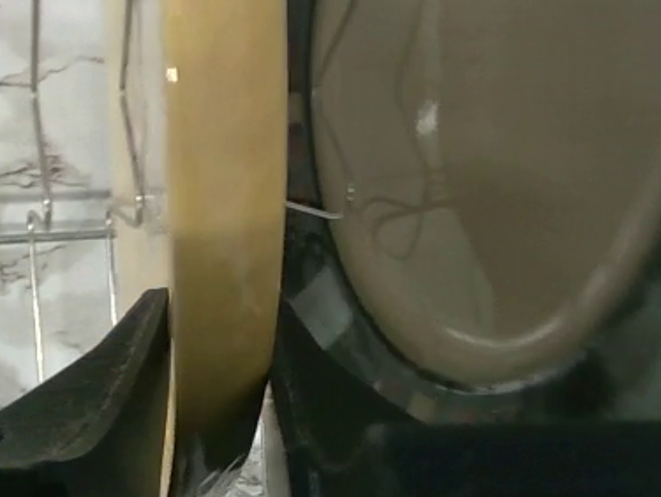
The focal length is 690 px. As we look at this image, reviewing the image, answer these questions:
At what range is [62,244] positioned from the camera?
27.9cm

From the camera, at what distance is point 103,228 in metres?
0.282

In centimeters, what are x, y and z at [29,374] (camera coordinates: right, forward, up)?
(-12.9, 28.5, -5.4)

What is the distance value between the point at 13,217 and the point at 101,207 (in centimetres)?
3.6

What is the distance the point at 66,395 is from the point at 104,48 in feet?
0.688

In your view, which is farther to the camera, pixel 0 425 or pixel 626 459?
pixel 0 425

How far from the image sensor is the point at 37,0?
0.258 meters

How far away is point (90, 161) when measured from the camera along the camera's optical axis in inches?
10.87

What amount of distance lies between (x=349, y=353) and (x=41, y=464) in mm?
173

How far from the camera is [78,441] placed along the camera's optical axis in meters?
0.071

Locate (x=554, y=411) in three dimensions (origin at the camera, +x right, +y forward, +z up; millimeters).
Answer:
(44, 146, -32)

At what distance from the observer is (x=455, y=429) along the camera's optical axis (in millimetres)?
36

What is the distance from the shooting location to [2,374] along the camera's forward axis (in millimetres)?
282

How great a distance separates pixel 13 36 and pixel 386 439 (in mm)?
273

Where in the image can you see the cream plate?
(221, 141)

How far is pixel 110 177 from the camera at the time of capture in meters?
0.275

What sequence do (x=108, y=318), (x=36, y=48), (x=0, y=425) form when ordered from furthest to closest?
1. (x=108, y=318)
2. (x=36, y=48)
3. (x=0, y=425)

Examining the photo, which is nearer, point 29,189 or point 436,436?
point 436,436
